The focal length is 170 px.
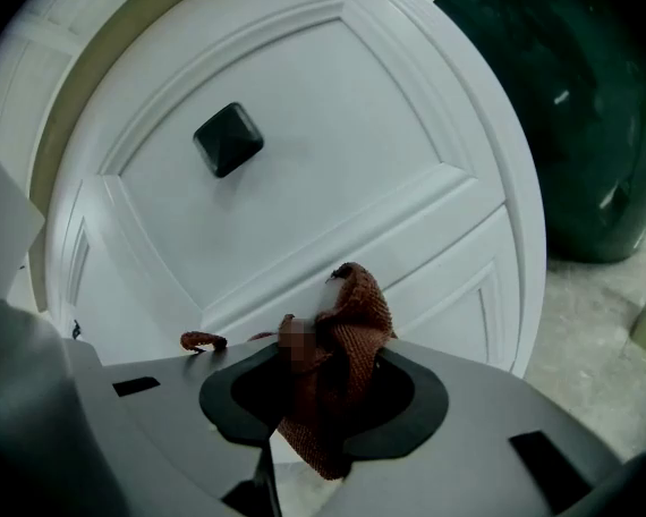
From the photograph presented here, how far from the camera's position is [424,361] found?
66 mm

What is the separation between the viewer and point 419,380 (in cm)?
5.3

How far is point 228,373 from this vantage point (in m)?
0.057

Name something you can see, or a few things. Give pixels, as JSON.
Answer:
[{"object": "reddish cloth", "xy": [338, 353]}, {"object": "sink cabinet", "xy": [305, 227]}]

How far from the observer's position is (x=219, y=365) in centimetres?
6.2

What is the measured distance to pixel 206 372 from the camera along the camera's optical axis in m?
0.056

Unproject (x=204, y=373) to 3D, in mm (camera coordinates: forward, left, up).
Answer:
(55, 48, -48)

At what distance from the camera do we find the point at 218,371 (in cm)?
5.7

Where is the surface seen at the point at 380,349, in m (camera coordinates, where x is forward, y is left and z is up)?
(0.081, -0.029, -0.047)

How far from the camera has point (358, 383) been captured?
0.239 feet

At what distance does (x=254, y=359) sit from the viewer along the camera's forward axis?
70mm
